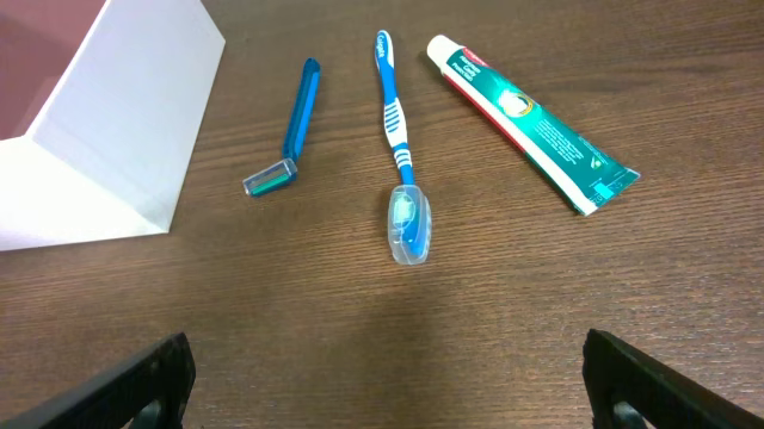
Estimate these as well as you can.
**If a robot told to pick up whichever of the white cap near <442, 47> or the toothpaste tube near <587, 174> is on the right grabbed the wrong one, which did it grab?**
The white cap

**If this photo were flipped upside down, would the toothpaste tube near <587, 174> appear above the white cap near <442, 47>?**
Yes

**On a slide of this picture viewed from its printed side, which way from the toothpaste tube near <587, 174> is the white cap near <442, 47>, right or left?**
Left

